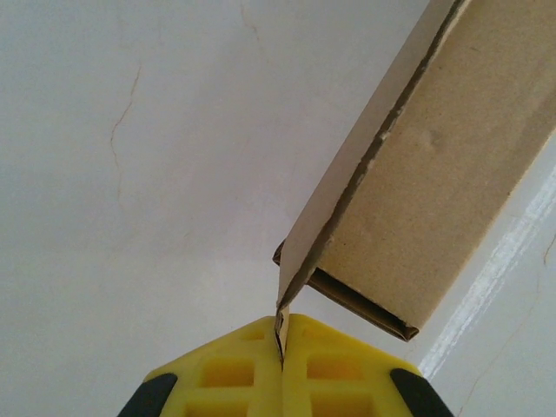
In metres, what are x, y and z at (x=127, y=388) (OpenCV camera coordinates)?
(-0.128, 0.153, 0.287)

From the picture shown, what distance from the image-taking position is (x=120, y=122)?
30.2 cm

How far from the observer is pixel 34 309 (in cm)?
30.6

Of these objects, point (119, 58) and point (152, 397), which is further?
point (119, 58)

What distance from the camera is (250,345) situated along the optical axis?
75mm

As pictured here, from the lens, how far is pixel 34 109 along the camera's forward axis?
0.32 metres

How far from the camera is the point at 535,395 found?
235mm

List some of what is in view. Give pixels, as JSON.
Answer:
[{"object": "box", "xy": [434, 174]}]

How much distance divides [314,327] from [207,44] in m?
0.28

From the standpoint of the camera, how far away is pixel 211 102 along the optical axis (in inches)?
11.36

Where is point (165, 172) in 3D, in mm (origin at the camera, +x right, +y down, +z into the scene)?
(-97, -30, 292)

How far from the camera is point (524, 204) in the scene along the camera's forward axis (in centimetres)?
24.3

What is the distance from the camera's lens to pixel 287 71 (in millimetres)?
279

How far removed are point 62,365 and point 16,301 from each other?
7.3cm

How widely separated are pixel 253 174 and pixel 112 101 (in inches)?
5.82

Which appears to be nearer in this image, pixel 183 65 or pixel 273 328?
pixel 273 328

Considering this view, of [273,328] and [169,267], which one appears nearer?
[273,328]

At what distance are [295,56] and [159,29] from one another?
0.13 meters
